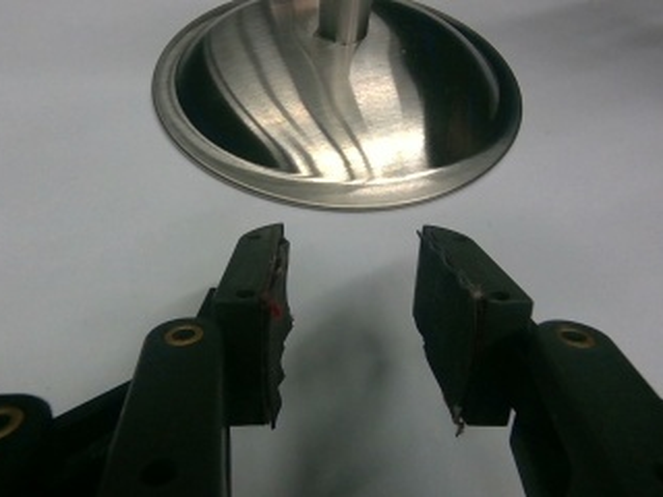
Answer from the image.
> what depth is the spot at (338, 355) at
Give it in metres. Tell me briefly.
The distance from the camera to the spot at (338, 355) is 0.12 metres.
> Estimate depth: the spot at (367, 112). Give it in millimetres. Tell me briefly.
Looking through the camera, the spot at (367, 112) is about 165 millimetres away.
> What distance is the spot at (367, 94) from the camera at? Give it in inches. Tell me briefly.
The range from the camera to the spot at (367, 94) is 7 inches.
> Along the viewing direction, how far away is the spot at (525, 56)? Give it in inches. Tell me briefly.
In camera coordinates, the spot at (525, 56) has a depth of 8 inches.
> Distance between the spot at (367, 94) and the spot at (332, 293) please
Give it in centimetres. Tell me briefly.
The spot at (332, 293) lies at a distance from the spot at (367, 94) of about 8 centimetres.
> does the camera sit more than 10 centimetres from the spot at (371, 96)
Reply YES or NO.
YES.
